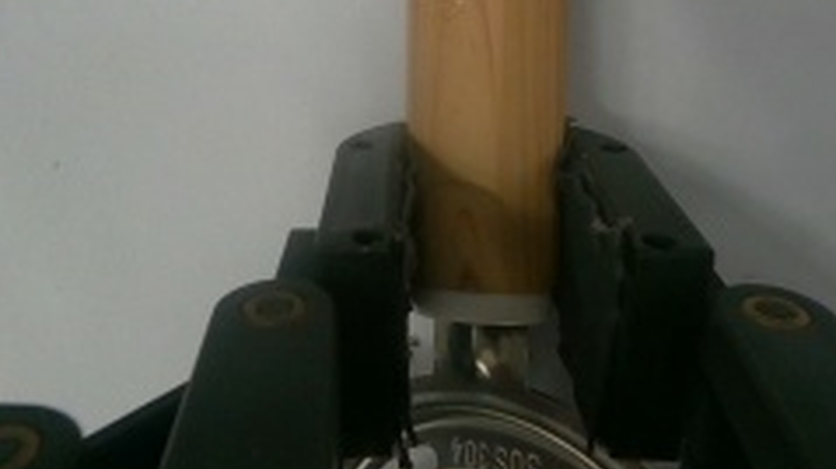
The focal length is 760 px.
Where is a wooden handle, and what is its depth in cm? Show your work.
Location: (484, 113)
Edges: (411, 29), (561, 29)
Size in pixels = 561 - 411 = 150 px
True size ~ 1.8 cm
Depth = focal length * true size / size in pixels = 760 * 1.8 / 150 = 9.1 cm
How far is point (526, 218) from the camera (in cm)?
9.2
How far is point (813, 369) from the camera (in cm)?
6.3
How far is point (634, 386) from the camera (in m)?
0.076
